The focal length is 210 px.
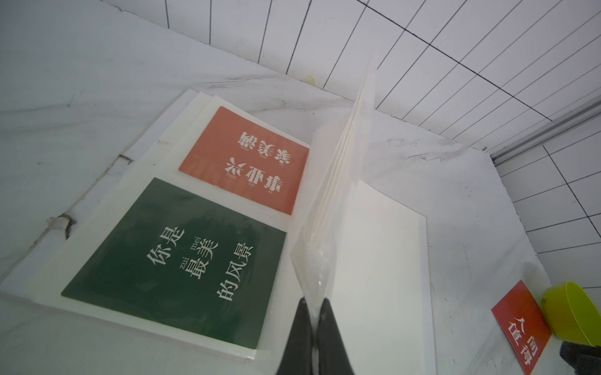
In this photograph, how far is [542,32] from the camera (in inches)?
13.82

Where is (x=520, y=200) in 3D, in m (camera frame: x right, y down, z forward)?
(0.584, 0.033, 0.586)

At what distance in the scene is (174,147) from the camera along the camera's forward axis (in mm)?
233

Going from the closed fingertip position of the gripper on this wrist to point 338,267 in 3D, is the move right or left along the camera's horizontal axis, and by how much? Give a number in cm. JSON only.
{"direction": "right", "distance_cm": 3.4}

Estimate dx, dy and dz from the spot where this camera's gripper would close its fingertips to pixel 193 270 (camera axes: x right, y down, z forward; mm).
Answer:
(-106, 20, 96)

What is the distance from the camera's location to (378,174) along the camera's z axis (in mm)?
364

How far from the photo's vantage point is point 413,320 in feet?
0.889

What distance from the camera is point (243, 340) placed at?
0.610 ft

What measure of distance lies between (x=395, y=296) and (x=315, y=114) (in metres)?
0.282

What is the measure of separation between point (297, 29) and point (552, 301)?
63.3 cm

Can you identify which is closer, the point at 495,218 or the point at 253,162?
the point at 253,162

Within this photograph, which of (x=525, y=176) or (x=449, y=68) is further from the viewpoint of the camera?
(x=525, y=176)

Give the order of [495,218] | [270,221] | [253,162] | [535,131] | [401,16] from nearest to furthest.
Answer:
[270,221], [253,162], [401,16], [495,218], [535,131]

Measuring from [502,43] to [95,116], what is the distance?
59.6cm

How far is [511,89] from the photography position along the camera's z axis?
1.457ft

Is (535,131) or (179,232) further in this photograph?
(535,131)

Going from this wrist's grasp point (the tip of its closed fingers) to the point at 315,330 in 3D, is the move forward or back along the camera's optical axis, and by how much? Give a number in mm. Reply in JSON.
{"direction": "back", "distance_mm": 21}

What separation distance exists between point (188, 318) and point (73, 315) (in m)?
0.077

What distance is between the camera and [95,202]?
0.186 meters

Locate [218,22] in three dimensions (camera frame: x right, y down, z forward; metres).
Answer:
(-0.141, -0.238, 0.322)

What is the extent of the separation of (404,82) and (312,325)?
1.527ft

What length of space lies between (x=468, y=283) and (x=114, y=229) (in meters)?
0.474

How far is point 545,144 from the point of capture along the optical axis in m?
0.555

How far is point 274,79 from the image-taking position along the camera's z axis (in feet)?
1.158

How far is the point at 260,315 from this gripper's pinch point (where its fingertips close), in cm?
12.8

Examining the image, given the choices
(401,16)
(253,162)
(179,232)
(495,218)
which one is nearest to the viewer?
(179,232)

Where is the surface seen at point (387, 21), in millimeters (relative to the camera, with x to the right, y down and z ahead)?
(123, -246, 332)
